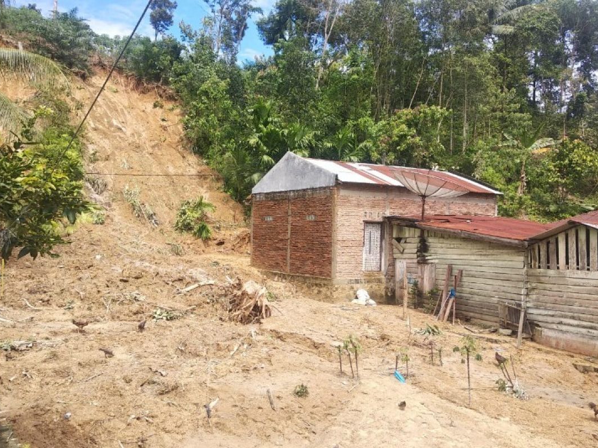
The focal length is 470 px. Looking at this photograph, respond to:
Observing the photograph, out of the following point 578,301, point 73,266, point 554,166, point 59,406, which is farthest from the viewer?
point 554,166

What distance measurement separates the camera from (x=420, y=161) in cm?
2743

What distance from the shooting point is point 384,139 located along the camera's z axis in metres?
26.6

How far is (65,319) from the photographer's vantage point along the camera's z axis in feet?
37.2

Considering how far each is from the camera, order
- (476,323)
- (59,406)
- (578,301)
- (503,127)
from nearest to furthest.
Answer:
(59,406) < (578,301) < (476,323) < (503,127)

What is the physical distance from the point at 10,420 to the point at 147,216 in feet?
57.2

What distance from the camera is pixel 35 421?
6.51m

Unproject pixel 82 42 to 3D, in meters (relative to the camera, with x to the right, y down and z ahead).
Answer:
(-13.11, -10.99, 28.55)

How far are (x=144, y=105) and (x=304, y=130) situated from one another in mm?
12920

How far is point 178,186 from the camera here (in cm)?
2707

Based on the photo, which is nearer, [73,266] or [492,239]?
[492,239]

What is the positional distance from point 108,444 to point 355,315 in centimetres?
806

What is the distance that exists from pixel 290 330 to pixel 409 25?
988 inches

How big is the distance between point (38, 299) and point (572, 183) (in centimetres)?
2543

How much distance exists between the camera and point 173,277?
14.4 meters

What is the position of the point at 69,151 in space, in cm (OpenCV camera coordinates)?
(-300, -95, 618)

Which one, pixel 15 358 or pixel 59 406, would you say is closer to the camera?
pixel 59 406

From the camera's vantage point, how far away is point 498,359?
26.7ft

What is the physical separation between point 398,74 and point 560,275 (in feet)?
80.6

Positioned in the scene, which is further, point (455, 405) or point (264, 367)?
point (264, 367)

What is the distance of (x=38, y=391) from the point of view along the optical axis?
24.5ft

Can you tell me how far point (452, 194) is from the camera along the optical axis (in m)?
14.3

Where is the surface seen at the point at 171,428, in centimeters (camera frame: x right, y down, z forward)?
(-172, 276, 639)
